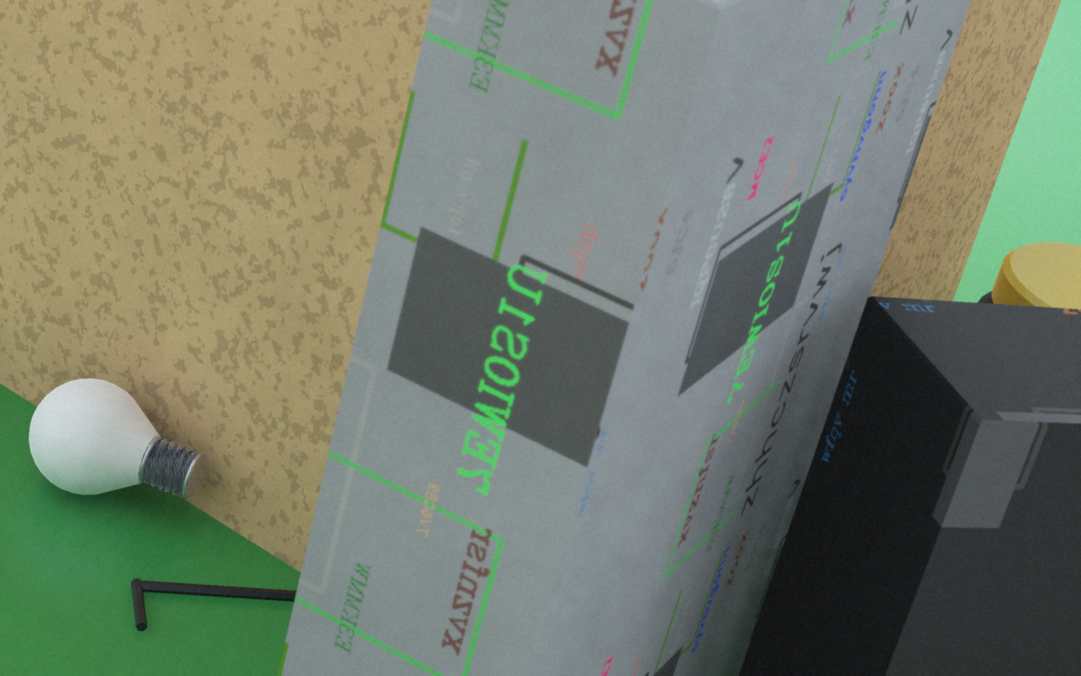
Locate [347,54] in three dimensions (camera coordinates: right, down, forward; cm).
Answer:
(-5.8, -8.5, 68.5)

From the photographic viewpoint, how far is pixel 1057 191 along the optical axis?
1248mm

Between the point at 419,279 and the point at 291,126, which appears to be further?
the point at 291,126

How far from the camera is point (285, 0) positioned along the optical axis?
693mm

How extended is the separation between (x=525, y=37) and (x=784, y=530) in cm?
26.3

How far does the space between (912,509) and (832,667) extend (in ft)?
0.19

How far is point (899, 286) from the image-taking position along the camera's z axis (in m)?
0.97

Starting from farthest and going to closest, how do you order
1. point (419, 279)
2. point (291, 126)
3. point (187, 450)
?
point (187, 450) → point (291, 126) → point (419, 279)

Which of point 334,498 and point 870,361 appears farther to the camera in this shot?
point 870,361

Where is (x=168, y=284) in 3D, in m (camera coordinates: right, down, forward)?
(-0.123, -0.018, 0.753)

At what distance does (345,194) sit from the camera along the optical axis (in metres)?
0.70

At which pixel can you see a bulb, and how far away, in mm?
(106,444), 742 mm

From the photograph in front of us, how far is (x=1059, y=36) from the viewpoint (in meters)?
1.51

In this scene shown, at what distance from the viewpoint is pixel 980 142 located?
3.184 feet

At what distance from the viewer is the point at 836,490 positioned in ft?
2.06

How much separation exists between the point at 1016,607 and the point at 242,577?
26.4 cm

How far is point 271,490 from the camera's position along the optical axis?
75.1cm

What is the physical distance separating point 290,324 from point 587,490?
25.6 centimetres
